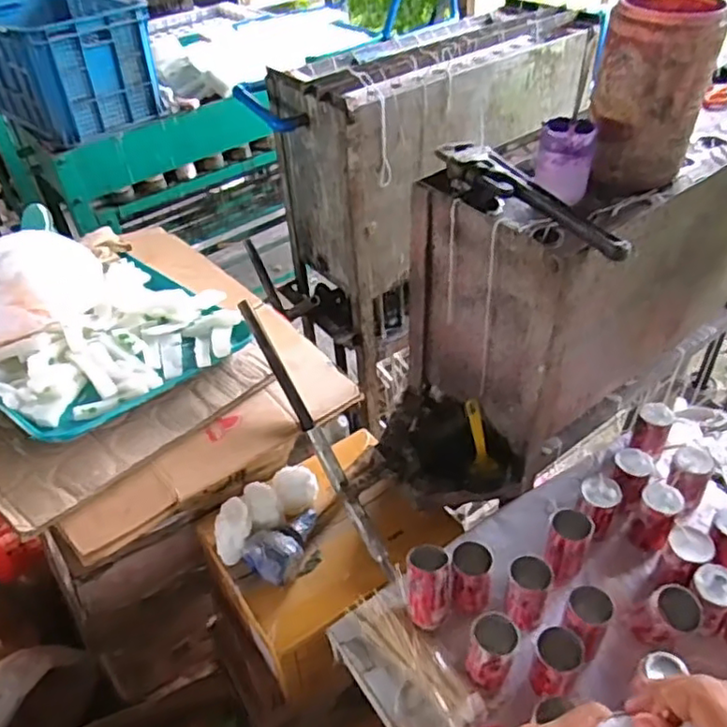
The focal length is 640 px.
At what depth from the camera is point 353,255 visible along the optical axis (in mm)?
1374

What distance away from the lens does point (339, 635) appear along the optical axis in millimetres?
839

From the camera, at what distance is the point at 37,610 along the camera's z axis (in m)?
1.421

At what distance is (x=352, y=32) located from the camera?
214.2cm

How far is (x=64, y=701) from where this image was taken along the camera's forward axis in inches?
48.83

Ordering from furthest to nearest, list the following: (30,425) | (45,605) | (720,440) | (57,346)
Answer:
1. (45,605)
2. (720,440)
3. (57,346)
4. (30,425)

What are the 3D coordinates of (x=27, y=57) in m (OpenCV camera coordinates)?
(-0.801, -0.730, 1.505)

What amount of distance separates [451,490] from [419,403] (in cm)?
17.6

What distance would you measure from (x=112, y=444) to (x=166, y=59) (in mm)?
1528

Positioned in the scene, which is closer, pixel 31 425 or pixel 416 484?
pixel 31 425

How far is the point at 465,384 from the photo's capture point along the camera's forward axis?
39.28 inches

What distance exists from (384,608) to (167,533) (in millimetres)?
373

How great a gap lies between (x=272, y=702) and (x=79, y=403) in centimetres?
62.0

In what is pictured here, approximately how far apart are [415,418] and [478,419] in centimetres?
12.6

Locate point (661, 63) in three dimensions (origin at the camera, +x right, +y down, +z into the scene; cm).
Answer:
(33.5, -33.7, 72.0)

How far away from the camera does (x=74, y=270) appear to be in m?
0.946

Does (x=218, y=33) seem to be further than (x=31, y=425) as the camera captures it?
Yes

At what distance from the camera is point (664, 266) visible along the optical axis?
2.945 ft

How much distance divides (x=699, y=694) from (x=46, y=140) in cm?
182.4

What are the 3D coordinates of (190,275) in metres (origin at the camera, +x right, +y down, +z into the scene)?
(-0.293, -0.149, 1.078)

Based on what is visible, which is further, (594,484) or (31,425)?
(594,484)

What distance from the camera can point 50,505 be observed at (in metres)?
0.730

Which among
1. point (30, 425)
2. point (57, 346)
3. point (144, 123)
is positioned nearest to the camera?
point (30, 425)
